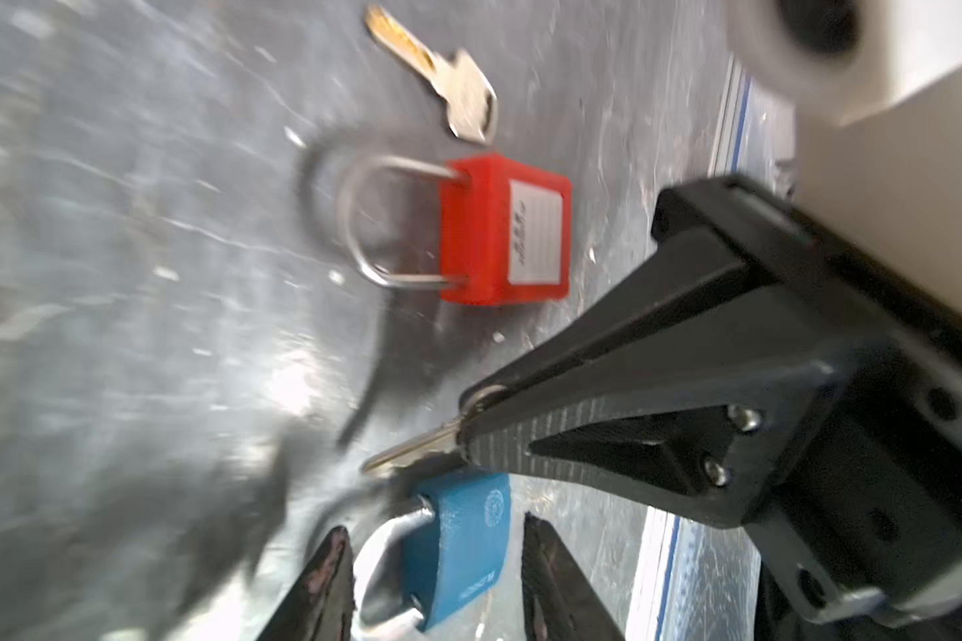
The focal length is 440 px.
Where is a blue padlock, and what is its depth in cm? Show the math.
Location: (452, 526)
Opposite edges: (399, 508), (463, 605)
Size in pixels = √((463 - 399)² + (605 - 508)²) = 116 px
True size ≈ 3.3 cm
Depth = focal length · true size / size in pixels = 440 · 3.3 / 116 = 12.5 cm
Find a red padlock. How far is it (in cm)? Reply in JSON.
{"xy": [505, 203], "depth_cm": 12.4}
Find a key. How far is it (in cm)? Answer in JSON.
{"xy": [456, 77], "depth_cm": 13.4}
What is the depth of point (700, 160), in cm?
33.8
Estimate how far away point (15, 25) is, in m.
0.066
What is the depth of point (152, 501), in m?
0.082
